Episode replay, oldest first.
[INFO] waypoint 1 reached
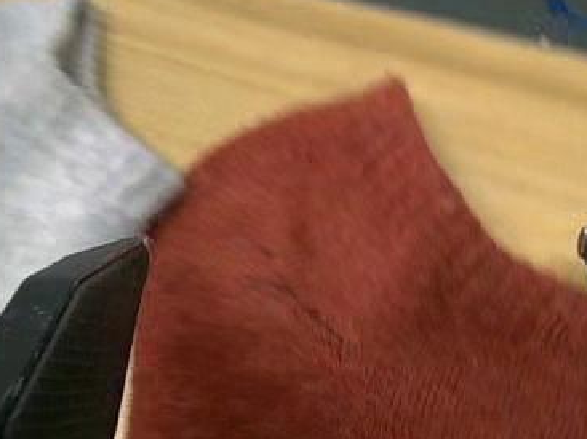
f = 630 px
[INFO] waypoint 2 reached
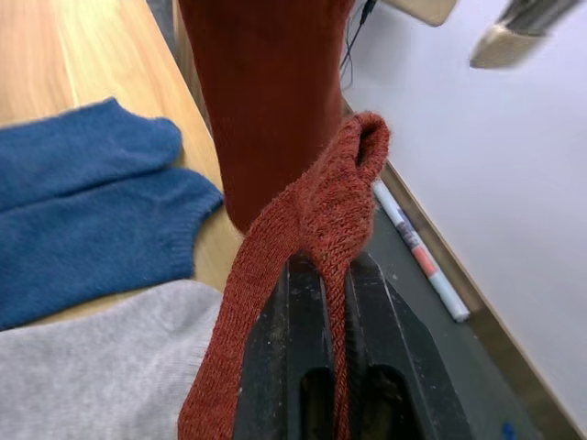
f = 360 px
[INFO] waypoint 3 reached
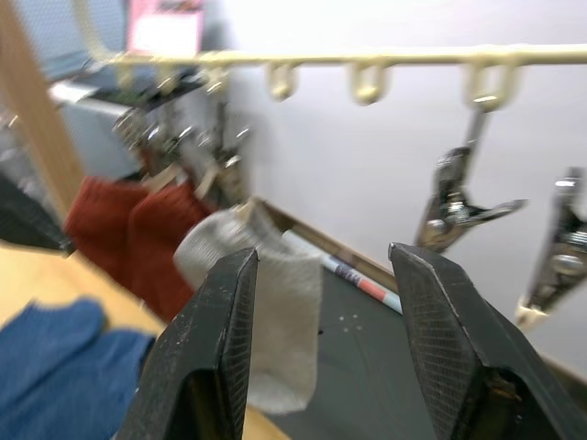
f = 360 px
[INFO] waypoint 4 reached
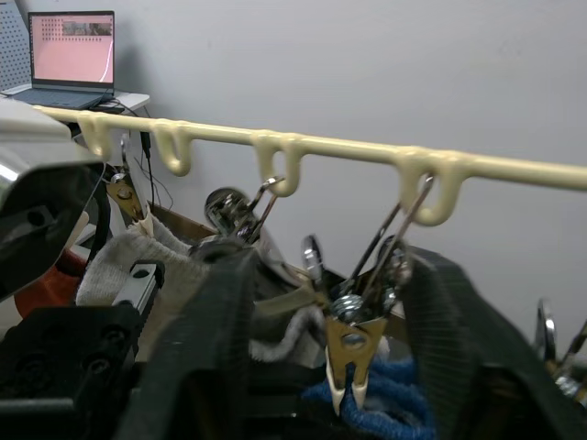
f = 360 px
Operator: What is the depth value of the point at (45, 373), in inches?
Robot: 3.7 inches
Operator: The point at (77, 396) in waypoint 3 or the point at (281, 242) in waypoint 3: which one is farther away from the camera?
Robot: The point at (77, 396) in waypoint 3
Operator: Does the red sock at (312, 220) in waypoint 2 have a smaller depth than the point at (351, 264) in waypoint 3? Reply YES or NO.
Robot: YES
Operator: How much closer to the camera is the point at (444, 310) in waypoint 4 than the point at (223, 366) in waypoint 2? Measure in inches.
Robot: 1.1 inches
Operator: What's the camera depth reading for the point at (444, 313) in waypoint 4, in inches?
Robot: 2.9 inches
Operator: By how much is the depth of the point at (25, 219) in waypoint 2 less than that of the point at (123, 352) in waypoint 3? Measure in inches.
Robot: 3.8 inches
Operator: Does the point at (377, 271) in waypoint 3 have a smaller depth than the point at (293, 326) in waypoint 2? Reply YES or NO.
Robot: NO
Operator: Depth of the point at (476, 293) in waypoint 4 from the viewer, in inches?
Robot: 2.9 inches
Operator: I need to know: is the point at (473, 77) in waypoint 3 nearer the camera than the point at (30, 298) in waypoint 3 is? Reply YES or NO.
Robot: YES
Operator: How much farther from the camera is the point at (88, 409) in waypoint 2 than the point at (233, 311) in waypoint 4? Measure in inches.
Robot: 4.1 inches
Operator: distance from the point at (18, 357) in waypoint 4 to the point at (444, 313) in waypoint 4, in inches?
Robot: 4.3 inches
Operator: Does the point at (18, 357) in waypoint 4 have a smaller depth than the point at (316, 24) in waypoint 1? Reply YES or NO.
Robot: YES
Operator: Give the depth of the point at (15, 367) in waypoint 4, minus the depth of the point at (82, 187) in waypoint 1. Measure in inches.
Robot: -1.6 inches
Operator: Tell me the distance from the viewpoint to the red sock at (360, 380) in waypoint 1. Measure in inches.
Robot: 4.3 inches
